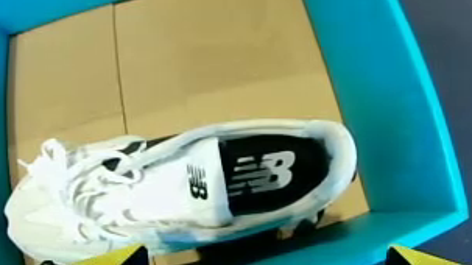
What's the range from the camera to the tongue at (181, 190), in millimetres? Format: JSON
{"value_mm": 190}

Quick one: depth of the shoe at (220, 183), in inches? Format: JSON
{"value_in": 7.4}

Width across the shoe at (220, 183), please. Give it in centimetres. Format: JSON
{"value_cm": 7.0}

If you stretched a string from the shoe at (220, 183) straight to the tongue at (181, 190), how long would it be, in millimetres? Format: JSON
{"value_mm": 25}

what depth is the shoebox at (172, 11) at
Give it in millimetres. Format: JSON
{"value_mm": 325}

